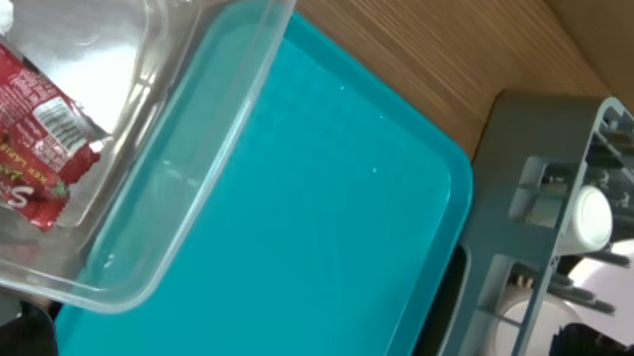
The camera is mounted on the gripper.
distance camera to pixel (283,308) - 40 centimeters
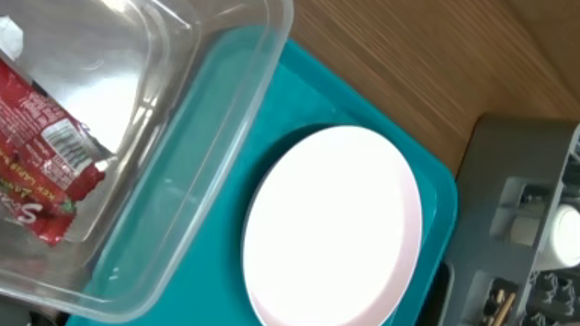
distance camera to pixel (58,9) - 29 centimeters
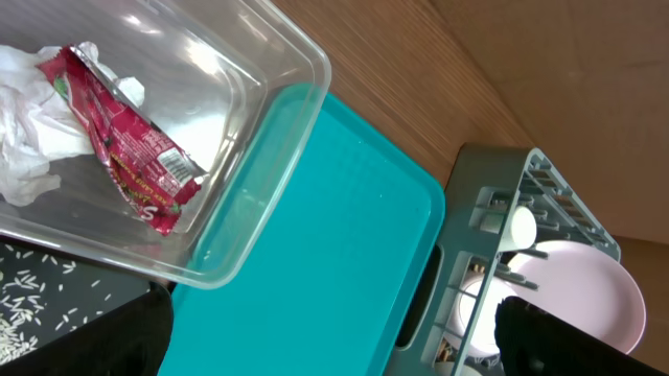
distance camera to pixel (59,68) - 20 centimeters
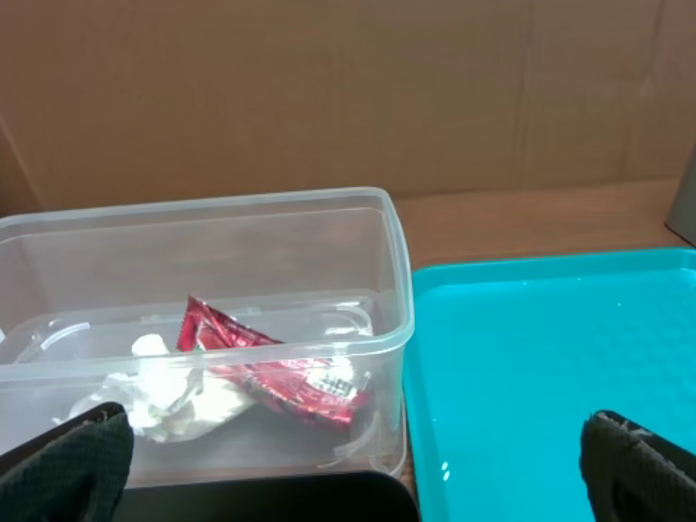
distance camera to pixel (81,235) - 38 centimeters
